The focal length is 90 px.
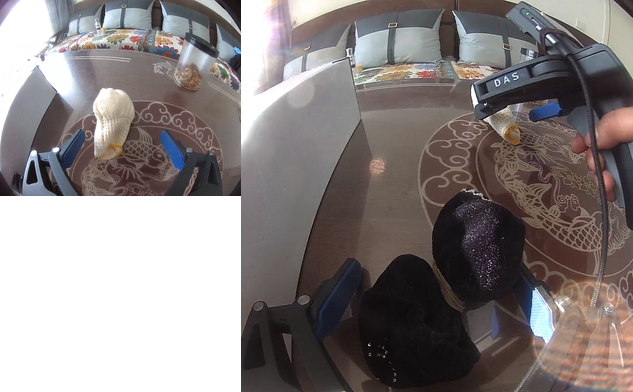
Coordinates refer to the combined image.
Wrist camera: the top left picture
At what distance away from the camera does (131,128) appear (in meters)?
0.15

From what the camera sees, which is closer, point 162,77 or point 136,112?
point 136,112

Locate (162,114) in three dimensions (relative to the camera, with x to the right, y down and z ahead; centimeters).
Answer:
(7.5, 2.0, 15.8)

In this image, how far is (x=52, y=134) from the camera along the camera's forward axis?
0.498ft

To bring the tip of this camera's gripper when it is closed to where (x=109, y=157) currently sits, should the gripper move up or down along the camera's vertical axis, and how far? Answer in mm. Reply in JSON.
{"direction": "down", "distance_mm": 42}

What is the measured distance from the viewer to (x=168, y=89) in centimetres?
18.7

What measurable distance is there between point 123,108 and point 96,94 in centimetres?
10.1

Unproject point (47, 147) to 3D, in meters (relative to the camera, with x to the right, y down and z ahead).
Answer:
(-0.159, 0.096, 0.134)

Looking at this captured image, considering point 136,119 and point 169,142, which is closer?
point 169,142

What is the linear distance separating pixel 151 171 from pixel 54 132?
0.20 m

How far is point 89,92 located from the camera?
201 mm

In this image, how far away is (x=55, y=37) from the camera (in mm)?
829

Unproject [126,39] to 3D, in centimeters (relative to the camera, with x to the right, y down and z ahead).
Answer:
(3.2, -43.5, 52.2)

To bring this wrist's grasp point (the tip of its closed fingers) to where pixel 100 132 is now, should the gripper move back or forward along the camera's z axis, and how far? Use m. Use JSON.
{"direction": "back", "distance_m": 0.018}

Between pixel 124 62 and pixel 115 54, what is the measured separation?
6.2cm

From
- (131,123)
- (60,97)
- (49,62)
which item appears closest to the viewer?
(131,123)

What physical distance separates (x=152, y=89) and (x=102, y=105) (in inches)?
4.71

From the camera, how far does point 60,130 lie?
6.15 inches

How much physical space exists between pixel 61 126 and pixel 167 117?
211 mm

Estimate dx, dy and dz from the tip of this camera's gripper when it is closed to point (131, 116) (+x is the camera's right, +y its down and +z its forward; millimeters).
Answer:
(12, -17, 1)

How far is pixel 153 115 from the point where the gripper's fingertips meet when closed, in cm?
6.4

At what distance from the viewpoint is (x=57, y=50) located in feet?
2.24

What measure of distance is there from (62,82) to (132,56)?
0.765 feet

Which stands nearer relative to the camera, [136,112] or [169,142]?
[169,142]

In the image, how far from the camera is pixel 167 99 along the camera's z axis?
17.4 cm

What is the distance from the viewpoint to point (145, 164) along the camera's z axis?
0.380 feet

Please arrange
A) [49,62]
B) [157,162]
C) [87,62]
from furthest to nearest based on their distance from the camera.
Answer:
[49,62] → [87,62] → [157,162]
